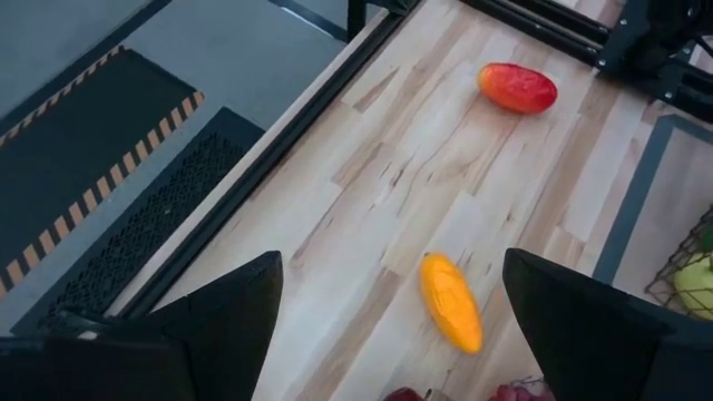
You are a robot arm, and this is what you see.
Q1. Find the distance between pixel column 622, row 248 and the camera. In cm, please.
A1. Its depth is about 47.7 centimetres.

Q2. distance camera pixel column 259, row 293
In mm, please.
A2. The depth is 87 millimetres.

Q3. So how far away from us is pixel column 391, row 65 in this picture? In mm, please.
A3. 576 millimetres from the camera.

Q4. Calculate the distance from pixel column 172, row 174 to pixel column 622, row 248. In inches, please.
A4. Looks like 33.0 inches.

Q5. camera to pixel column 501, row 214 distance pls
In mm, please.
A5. I'd say 489 millimetres.

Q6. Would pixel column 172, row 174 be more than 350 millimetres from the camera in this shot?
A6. yes

